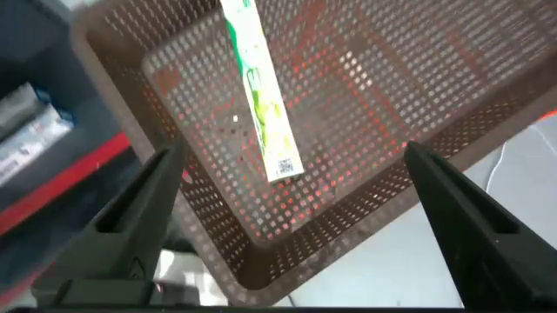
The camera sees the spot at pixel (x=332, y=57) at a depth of 360 mm.
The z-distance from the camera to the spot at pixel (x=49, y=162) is 707 mm.
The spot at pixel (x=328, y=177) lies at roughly 346 mm from the camera.
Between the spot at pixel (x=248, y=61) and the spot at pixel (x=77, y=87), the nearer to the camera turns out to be the spot at pixel (x=248, y=61).
